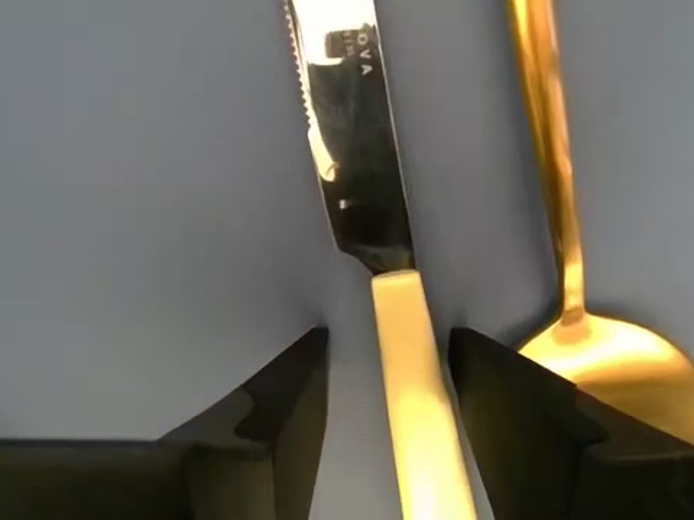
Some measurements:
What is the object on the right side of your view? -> It is a shiny gold spoon.
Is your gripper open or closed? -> Open, with its jaws apart.
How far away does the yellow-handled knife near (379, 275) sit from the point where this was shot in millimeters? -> 107
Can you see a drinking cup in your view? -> No, there's no cup.
